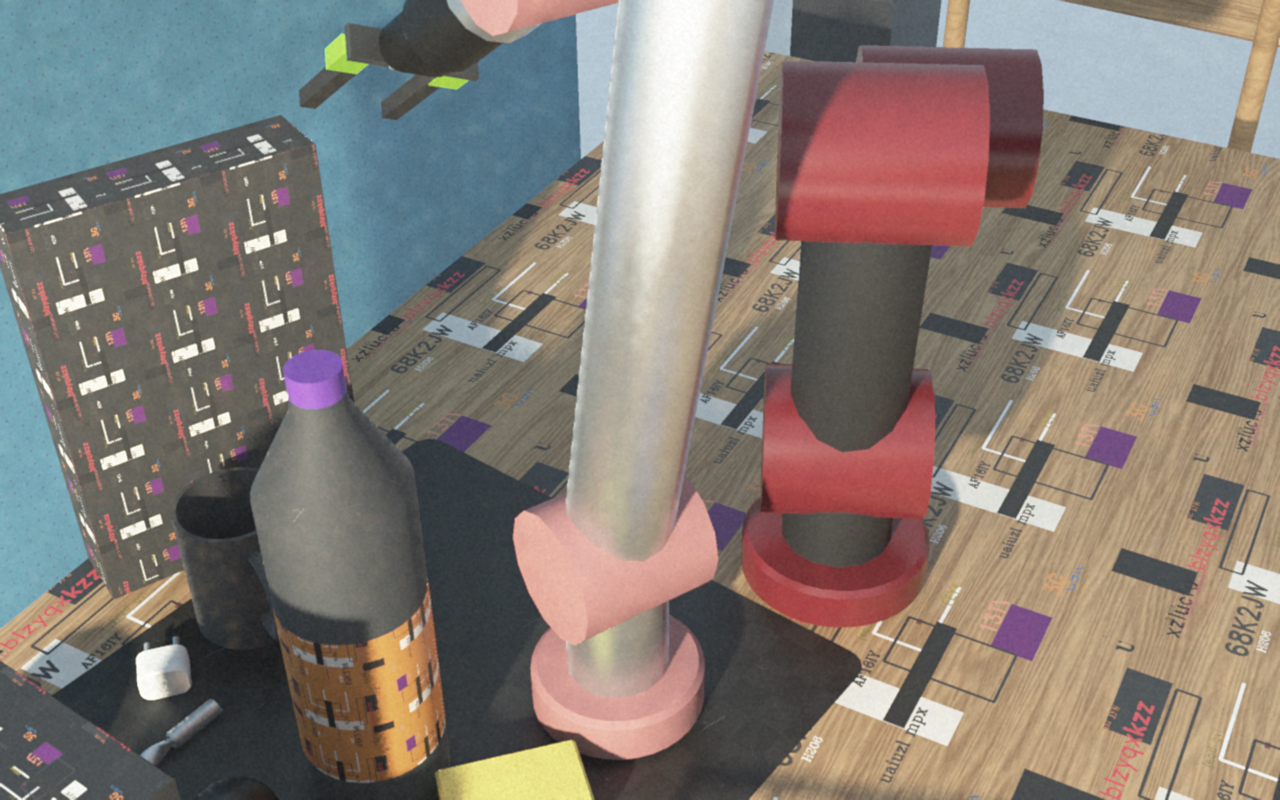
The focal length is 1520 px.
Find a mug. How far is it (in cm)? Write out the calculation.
Pixel: (225, 563)
Opposite edges: (212, 472), (233, 648)
Span in pixels = √((233 - 212)² + (648 - 472)²) = 177 px
Actual span ≈ 12.1 cm
Distance from the camera = focal length × actual span / span in pixels = 1520 × 12.1 / 177 = 103.9 cm
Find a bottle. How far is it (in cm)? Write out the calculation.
Pixel: (350, 593)
Opposite edges: (269, 588), (425, 568)
Span in pixels = √((425 - 269)² + (588 - 568)²) = 157 px
Actual span ≈ 8.5 cm
Distance from the camera = focal length × actual span / span in pixels = 1520 × 8.5 / 157 = 82.3 cm
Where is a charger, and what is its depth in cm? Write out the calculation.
Pixel: (163, 671)
Opposite edges: (137, 673), (189, 662)
Span in pixels = √((189 - 137)² + (673 - 662)²) = 53 px
Actual span ≈ 3.4 cm
Distance from the camera = focal length × actual span / span in pixels = 1520 × 3.4 / 53 = 97.5 cm
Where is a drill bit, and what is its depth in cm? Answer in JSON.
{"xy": [183, 731], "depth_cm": 97.1}
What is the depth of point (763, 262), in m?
1.448
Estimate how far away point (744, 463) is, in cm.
120.3
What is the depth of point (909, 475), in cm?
98.9
